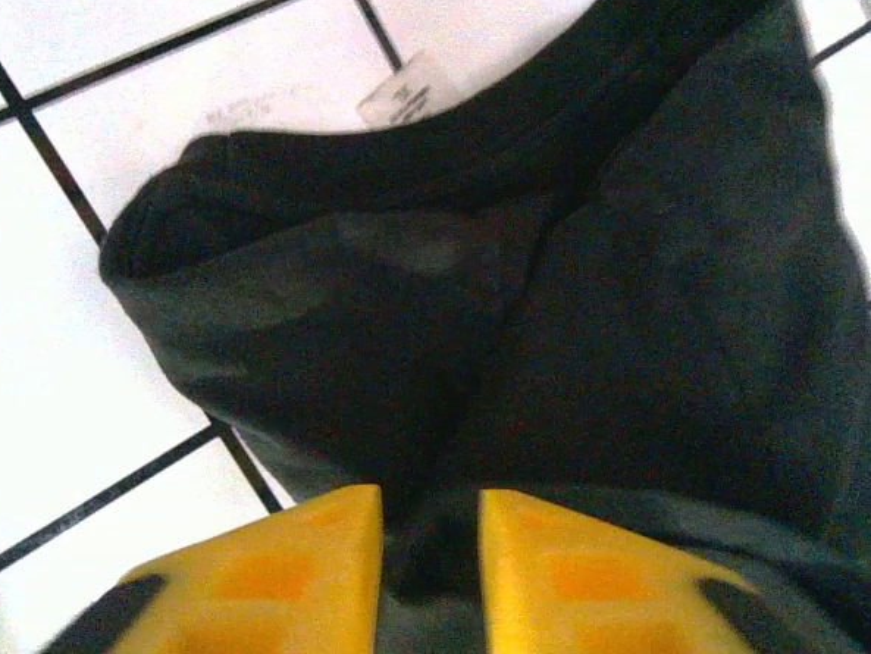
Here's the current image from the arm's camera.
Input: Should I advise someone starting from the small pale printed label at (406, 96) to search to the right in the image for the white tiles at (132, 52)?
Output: No
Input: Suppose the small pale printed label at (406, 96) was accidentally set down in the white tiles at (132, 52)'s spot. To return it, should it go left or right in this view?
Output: Right
